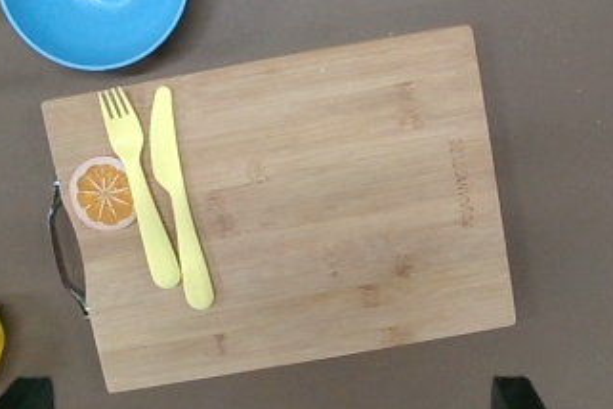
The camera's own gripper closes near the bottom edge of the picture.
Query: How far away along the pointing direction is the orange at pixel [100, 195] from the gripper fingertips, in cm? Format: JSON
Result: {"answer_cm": 39.6}
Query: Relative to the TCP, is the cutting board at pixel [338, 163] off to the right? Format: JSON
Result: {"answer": true}
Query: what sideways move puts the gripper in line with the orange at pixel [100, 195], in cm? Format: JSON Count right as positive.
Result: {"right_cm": -15.8}
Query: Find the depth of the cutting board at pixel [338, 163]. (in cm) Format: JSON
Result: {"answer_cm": 56.2}
